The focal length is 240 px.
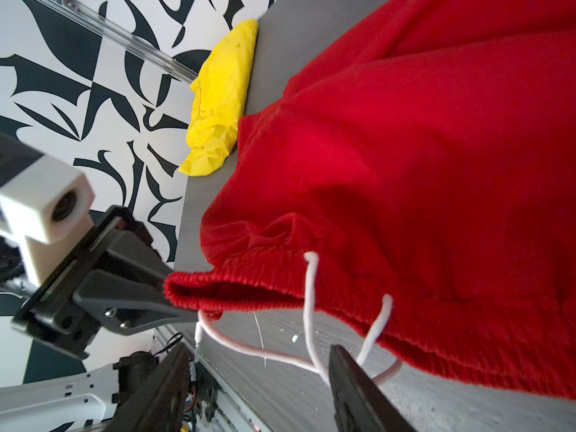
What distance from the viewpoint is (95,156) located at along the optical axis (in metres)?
0.606

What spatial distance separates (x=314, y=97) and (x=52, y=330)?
274 millimetres

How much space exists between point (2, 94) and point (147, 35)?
381mm

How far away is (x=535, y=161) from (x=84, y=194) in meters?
0.278

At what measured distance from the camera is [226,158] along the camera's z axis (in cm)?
55.7

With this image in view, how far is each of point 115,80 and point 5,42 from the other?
0.723ft

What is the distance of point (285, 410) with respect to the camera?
313 mm

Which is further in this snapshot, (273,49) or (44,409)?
(273,49)

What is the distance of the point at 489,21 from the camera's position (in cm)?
21.4

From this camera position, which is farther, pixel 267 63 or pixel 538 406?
pixel 267 63

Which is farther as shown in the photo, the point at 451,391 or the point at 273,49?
the point at 273,49

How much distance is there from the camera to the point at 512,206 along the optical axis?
0.180m

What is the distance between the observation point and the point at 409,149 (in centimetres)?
21.0

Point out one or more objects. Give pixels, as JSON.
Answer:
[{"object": "red waistband", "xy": [246, 284]}]

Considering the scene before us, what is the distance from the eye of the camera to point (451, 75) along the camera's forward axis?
19.6cm

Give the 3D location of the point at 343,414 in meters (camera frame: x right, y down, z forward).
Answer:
(0.015, 0.052, 0.070)

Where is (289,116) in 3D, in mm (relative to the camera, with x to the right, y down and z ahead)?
(0, -98, 257)

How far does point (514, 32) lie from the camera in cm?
20.5
